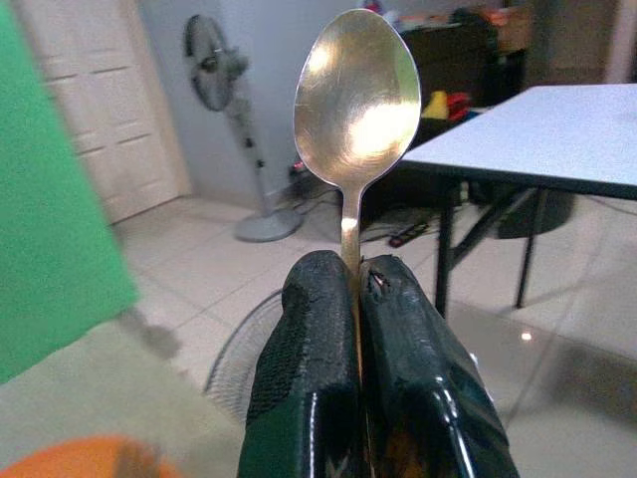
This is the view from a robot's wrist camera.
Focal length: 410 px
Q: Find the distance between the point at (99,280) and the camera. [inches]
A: 14.3 in
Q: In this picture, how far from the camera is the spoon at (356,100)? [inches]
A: 4.7 in
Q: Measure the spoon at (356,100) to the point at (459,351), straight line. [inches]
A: 3.2 in
